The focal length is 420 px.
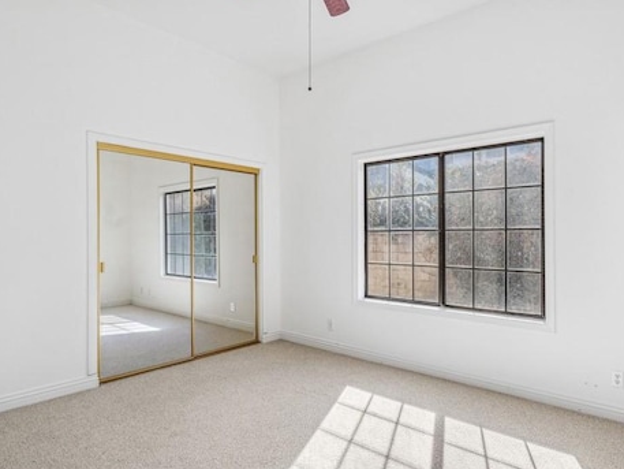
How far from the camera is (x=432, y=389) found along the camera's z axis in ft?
10.8

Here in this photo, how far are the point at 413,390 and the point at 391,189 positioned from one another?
1880mm

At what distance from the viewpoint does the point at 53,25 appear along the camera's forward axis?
3.42 m

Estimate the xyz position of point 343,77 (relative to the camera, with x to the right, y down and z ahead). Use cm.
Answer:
(35, -165, 438)

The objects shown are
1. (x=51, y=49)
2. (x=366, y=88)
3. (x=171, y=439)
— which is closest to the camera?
(x=171, y=439)

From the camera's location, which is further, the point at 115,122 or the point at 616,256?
the point at 115,122

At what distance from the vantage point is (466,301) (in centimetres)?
350

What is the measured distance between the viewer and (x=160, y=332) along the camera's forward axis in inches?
166

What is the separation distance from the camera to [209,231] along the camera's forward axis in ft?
14.8

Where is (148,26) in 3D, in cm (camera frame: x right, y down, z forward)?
(-148, -189, 396)

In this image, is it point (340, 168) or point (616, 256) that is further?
point (340, 168)

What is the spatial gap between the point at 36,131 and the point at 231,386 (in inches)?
97.6

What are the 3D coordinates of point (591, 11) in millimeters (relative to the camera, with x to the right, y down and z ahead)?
(1966, -1561, 2765)

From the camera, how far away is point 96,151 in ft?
12.0

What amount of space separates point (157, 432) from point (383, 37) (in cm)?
378

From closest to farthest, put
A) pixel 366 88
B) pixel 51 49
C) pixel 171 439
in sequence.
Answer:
pixel 171 439 → pixel 51 49 → pixel 366 88

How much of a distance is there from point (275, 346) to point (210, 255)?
4.10 ft

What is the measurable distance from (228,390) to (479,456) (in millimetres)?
2009

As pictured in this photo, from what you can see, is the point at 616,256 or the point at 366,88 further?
the point at 366,88

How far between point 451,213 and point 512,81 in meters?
1.17

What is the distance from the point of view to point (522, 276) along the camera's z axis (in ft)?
10.4

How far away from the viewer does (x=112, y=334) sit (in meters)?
3.83

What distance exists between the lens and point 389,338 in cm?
395
